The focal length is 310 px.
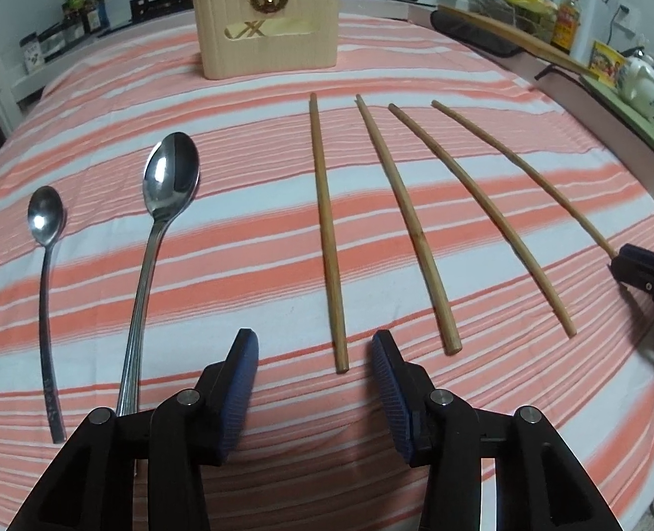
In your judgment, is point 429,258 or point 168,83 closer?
point 429,258

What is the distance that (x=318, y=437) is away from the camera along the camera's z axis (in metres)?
0.103

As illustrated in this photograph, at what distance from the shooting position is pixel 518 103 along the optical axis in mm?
302

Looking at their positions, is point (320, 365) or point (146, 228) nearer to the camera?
point (320, 365)

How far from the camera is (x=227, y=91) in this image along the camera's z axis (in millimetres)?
269

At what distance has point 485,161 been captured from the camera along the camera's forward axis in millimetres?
213

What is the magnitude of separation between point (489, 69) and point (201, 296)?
0.505 meters

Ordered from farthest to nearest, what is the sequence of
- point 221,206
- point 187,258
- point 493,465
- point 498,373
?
point 221,206, point 187,258, point 498,373, point 493,465

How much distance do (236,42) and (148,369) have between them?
0.324m

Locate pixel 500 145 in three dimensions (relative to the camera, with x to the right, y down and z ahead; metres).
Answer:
(0.157, -0.106, 0.230)

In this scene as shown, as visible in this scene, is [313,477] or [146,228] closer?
[313,477]

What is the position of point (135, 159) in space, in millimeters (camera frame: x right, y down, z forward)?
(-150, -83, 200)

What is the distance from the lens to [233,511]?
83 mm

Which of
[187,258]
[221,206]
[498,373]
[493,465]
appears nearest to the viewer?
[493,465]

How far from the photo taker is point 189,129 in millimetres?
223

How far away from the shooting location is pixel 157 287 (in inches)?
5.41

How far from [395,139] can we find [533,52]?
36.9 cm

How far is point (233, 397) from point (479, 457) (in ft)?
0.225

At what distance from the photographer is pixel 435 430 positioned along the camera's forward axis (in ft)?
0.227

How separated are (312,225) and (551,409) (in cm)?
15.6

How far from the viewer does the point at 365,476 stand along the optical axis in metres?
0.094

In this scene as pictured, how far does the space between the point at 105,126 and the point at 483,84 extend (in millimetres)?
461

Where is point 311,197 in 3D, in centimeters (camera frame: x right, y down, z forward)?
(-0.9, -4.0, 17.7)
